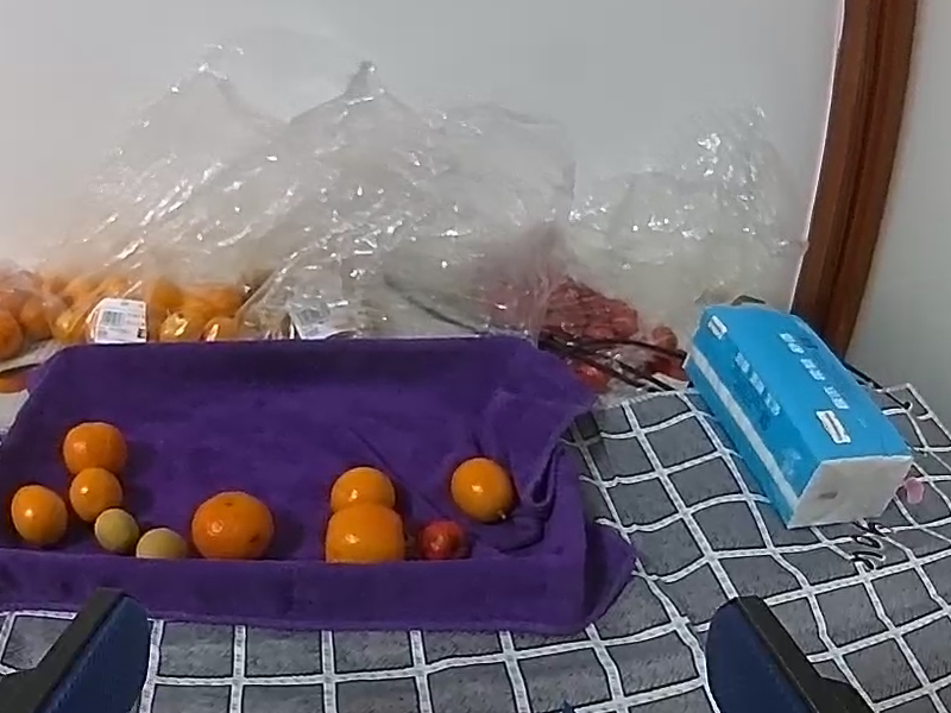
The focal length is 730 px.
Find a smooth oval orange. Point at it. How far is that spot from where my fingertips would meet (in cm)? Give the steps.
Where the fingertips would meet: pixel (434, 600), depth ≈ 12.9 cm
Smooth oval orange: pixel (233, 524), depth ≈ 35.3 cm
Ahead = object depth − fingertip depth = 35.3 − 12.9 = 22.4 cm
Right of the fingertips ≈ -9.8 cm
Down from the fingertips ≈ 2.6 cm
Total distance = √(ahead² + right² + down²) = √(22.4² + (-9.8)² + 2.6²) = 24.6 cm
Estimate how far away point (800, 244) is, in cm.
56.7
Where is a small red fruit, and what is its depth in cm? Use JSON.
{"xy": [438, 541], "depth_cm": 36.0}
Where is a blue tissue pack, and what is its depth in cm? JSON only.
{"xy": [807, 433], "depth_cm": 37.0}
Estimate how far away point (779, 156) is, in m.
0.616
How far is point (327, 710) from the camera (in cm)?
30.0
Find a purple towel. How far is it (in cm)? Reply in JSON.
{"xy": [272, 417], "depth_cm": 47.1}
